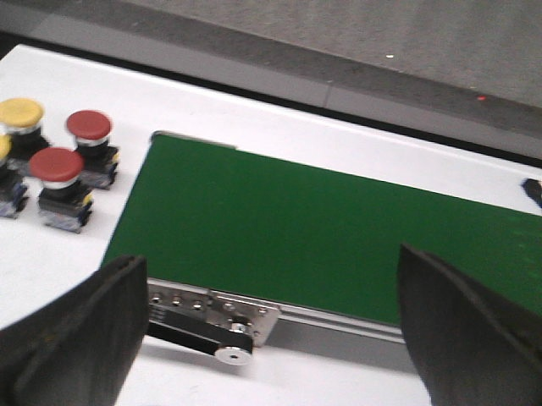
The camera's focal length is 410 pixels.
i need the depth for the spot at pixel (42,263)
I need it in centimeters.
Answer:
34.4 cm.
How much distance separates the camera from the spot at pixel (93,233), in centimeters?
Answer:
37.5 cm.
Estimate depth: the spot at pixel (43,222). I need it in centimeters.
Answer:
36.4 cm.
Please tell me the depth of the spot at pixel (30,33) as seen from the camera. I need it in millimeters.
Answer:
544 mm.
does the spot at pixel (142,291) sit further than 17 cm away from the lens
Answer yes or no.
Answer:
No.
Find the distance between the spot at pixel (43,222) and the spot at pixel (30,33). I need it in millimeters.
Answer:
314 mm.
